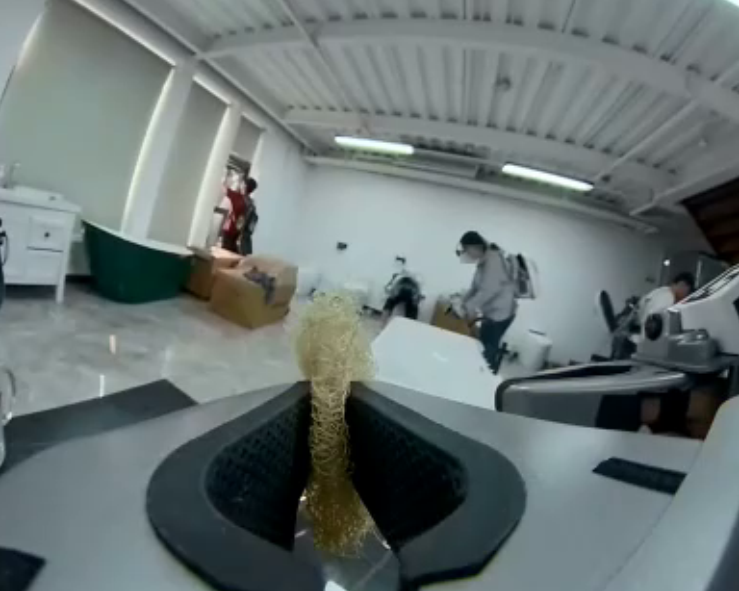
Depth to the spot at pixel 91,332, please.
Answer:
1.5 m.
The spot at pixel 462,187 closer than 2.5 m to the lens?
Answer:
Nope.
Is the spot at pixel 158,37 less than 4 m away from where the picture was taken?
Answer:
Yep.
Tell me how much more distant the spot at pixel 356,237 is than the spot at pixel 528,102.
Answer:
2.4 m.
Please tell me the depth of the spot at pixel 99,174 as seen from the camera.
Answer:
1.9 m.
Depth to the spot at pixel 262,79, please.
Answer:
3.0 m.
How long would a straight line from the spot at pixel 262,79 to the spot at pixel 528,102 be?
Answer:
3.2 m.
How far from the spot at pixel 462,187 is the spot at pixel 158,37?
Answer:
4.6 m.
